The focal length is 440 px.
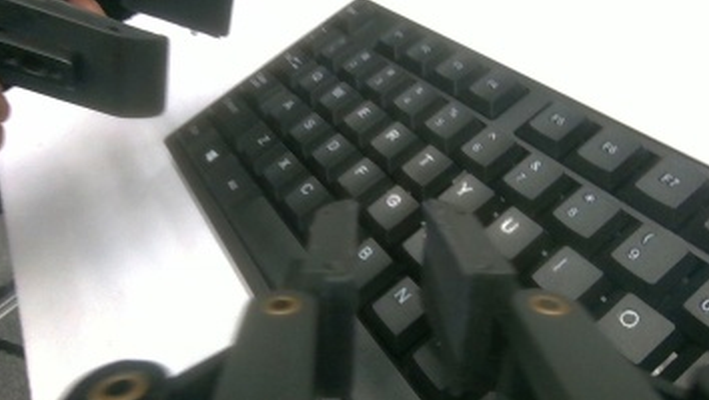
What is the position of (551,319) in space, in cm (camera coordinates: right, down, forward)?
(3.0, 1.8, 6.5)

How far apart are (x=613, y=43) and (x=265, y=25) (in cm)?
20.0

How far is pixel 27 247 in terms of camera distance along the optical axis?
22.0 centimetres

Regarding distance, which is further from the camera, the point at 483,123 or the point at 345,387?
the point at 483,123

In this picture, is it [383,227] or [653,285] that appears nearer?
[653,285]

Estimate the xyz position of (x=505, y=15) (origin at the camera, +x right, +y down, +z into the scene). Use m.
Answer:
(0.077, -0.094, 0.221)

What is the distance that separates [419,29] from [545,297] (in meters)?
0.161

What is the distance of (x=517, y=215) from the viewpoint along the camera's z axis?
0.130m

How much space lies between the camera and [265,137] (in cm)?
18.7

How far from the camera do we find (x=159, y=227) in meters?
0.202

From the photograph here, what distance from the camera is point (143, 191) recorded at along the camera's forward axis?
0.720 feet

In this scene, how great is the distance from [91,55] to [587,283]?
0.431 feet

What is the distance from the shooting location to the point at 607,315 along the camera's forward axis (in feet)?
0.352

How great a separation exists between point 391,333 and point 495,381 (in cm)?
4.9

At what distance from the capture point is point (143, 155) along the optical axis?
0.778ft

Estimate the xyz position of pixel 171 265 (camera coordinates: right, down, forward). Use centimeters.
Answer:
(-7.9, 2.8, 18.6)

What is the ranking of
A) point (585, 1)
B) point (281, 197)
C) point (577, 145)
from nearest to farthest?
point (577, 145) < point (281, 197) < point (585, 1)

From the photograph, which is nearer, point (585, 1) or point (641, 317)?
point (641, 317)

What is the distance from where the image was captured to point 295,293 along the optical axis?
0.072m

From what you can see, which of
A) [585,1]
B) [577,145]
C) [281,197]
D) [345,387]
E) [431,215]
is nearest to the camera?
[345,387]

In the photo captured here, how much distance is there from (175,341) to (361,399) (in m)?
0.085

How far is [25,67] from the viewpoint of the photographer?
103 millimetres

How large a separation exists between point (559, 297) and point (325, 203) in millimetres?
97
